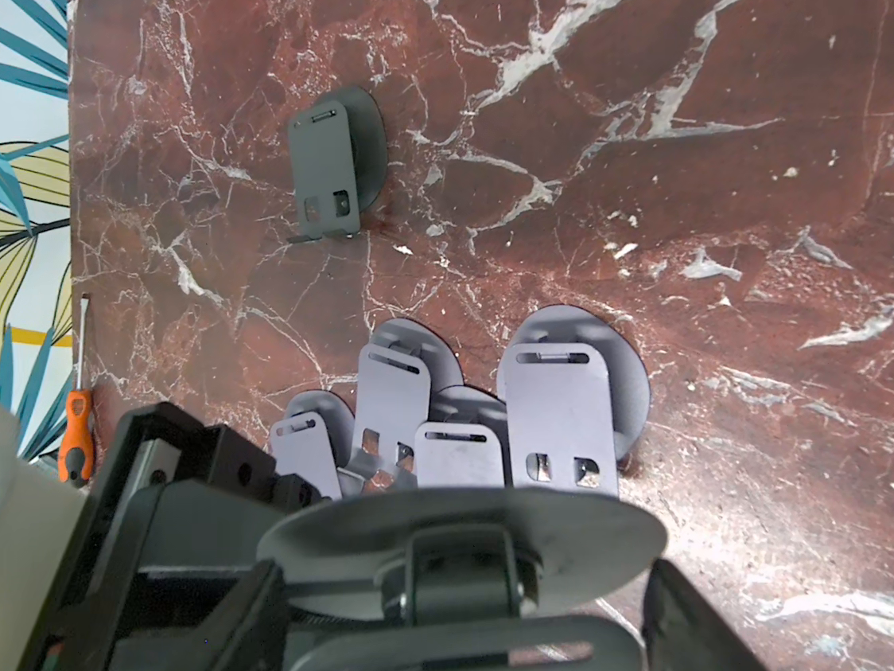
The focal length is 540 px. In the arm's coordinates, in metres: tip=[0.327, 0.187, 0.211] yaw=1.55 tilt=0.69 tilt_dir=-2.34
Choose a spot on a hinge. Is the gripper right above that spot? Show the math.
Hinge: at (456, 576)
Going straight down, the gripper lands at: (461, 588)
Offset right in the image ≈ 0.003 m
Offset up in the image ≈ 0.006 m
Image right, in the arm's axes = (cos(yaw), sin(yaw)) = (cos(1.55), sin(1.55)) = (0.021, 1.000)
Image up, in the arm's axes = (-sin(yaw), cos(yaw)) = (-1.000, 0.021)
Move = offset right * image right + offset up * image up = 0.003 * (0.021, 1.000) + 0.006 * (-1.000, 0.021) = (-0.006, 0.003) m
New position = tip + move = (0.327, 0.187) + (-0.006, 0.003) = (0.321, 0.190) m
Distance to move = sqrt((-0.006)^2 + 0.003^2) = 0.007 m
Lined up (within 0.02 m)? 0.007 < 0.02, so yes
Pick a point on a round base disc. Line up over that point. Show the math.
Round base disc: at (576, 530)
Going straight down, the gripper lands at: (461, 588)
Offset right in the image ≈ 0.017 m
Offset up in the image ≈ 0.009 m
Image right, in the arm's axes = (cos(yaw), sin(yaw)) = (cos(1.55), sin(1.55)) = (0.021, 1.000)
Image up, in the arm's axes = (-sin(yaw), cos(yaw)) = (-1.000, 0.021)
Move = offset right * image right + offset up * image up = 0.017 * (0.021, 1.000) + 0.009 * (-1.000, 0.021) = (-0.009, 0.017) m
New position = tip + move = (0.327, 0.187) + (-0.009, 0.017) = (0.318, 0.204) m
Distance to move = sqrt((-0.009)^2 + 0.017^2) = 0.019 m
Lined up to begin with (within 0.02 m)? 0.019 < 0.02, so yes
